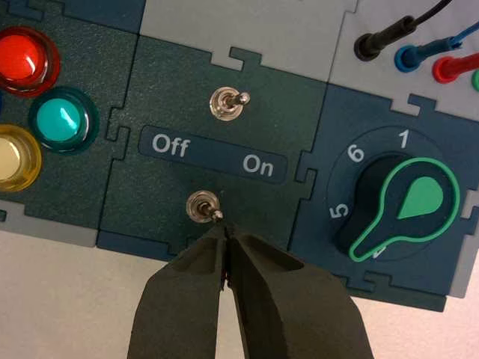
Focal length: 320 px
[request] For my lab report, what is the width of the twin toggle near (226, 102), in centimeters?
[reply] Width-wise, the twin toggle near (226, 102) comes in at 1.7 cm.
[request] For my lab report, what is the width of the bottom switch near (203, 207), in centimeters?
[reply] Width-wise, the bottom switch near (203, 207) comes in at 1.7 cm.
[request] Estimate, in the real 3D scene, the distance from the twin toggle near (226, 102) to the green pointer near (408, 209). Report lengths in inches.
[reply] From the twin toggle near (226, 102) to the green pointer near (408, 209) it is 4.0 in.
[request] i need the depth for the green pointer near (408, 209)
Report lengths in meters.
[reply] The distance from the camera to the green pointer near (408, 209) is 0.152 m.
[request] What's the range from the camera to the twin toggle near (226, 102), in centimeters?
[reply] The z-distance from the camera to the twin toggle near (226, 102) is 15.8 cm.
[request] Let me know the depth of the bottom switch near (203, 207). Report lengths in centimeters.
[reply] From the viewpoint of this photo, the bottom switch near (203, 207) is 16.4 cm away.
